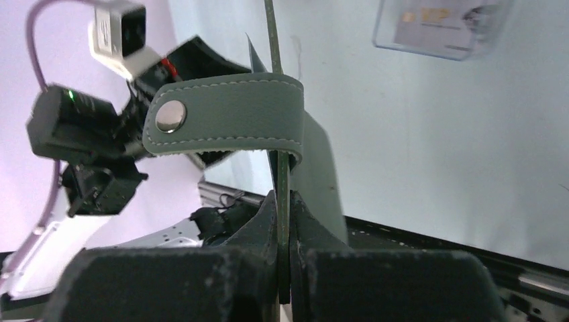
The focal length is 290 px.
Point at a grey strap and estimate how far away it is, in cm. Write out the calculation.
Location: (243, 106)
Endpoints: (150, 109), (303, 119)
Span in pixels = sqrt((303 - 150)^2 + (119 - 109)^2) = 153 px
Real span ≈ 5.0 cm
Depth = focal length * real span / span in pixels = 290 * 5.0 / 153 = 9.5 cm
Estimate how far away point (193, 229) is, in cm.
61.3
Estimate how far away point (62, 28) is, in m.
0.701
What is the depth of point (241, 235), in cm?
8.8
